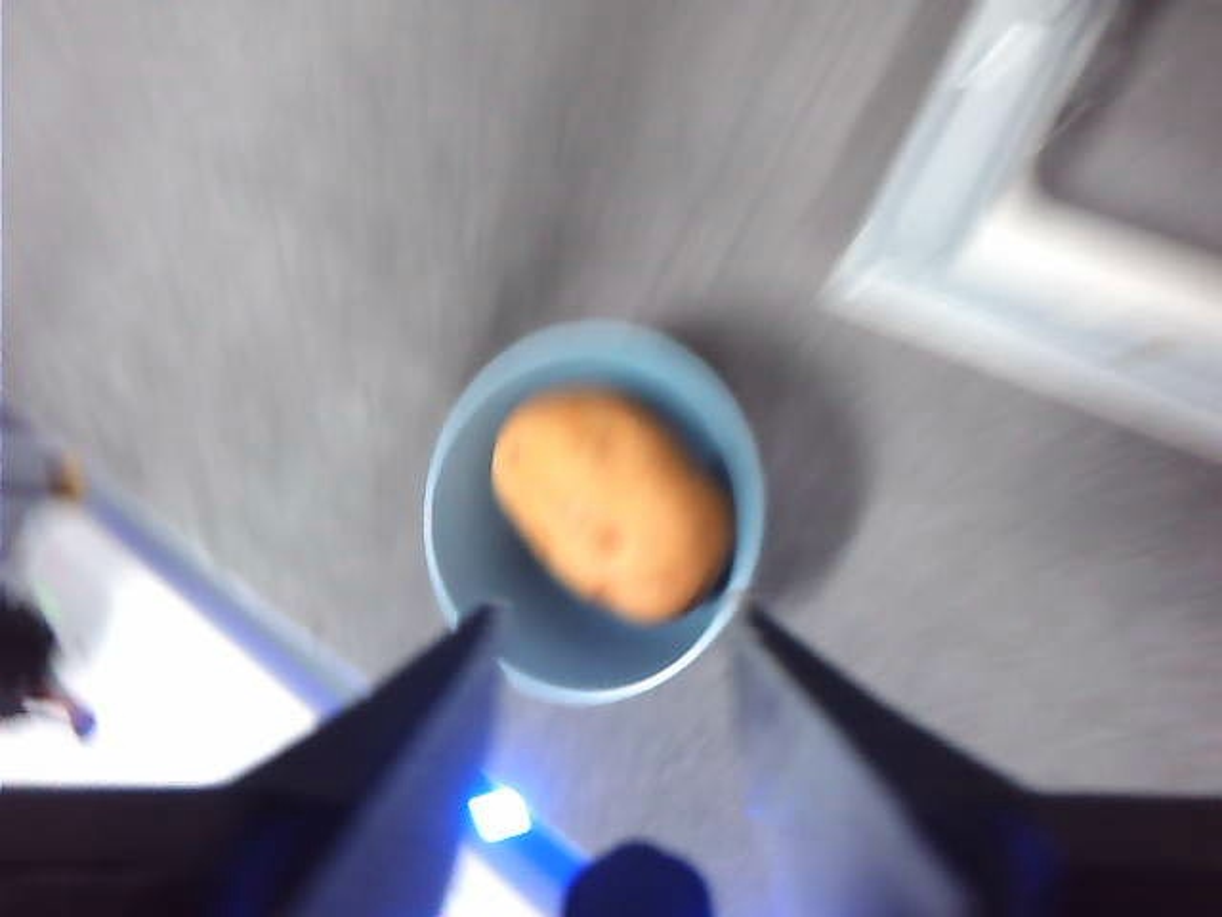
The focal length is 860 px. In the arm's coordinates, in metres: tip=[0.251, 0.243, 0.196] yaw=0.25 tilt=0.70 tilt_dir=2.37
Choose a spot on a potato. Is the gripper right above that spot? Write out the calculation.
Potato: at (617, 511)
Spot straight below the gripper: (831, 635)
Error right in the image ≈ -0.055 m
Error up in the image ≈ 0.037 m
Image right, in the arm's axes = (cos(yaw), sin(yaw)) = (cos(0.25), sin(0.25)) = (0.969, 0.247)
Image up, in the arm's axes = (-sin(yaw), cos(yaw)) = (-0.247, 0.969)
Move = error right * image right + error up * image up = -0.055 * (0.969, 0.247) + 0.037 * (-0.247, 0.969) = (-0.062, 0.022) m
Target = tip + move = (0.251, 0.243) + (-0.062, 0.022) = (0.189, 0.265) m
Distance to move = sqrt((-0.062)^2 + 0.022^2) = 0.066 m
Lined up (within 0.02 m)? 0.066 >= 0.02, so no
